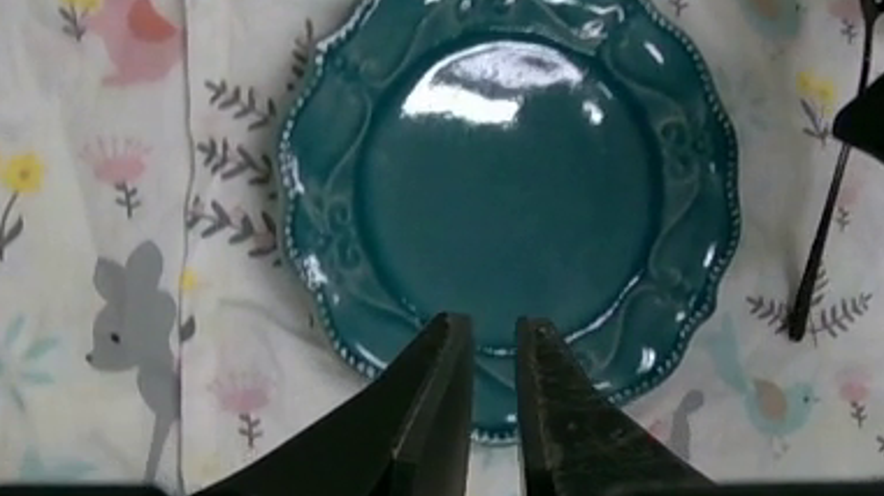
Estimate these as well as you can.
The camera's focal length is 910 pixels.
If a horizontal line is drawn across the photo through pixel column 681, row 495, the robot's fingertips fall above it.
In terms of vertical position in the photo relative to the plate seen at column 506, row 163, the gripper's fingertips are further down.
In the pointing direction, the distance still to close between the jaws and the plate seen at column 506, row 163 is 7.2 in.
